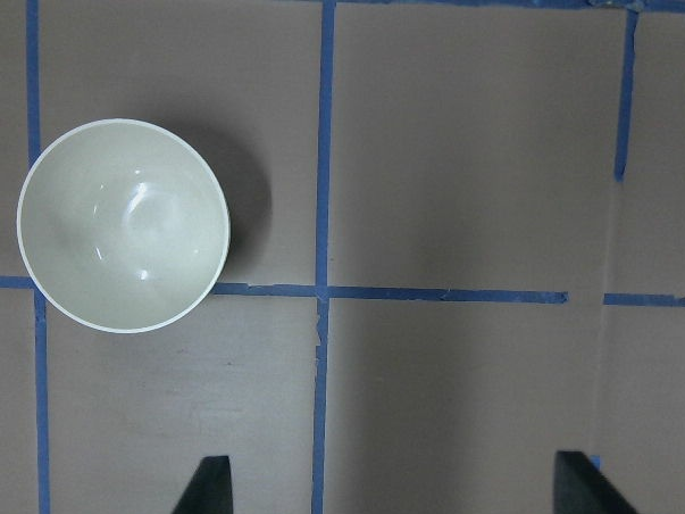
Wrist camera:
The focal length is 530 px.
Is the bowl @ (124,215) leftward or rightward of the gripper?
left
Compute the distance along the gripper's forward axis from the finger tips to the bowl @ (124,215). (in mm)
289 mm
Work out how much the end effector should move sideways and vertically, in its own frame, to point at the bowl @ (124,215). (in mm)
202 mm left, then 75 mm up
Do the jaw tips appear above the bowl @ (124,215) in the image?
no
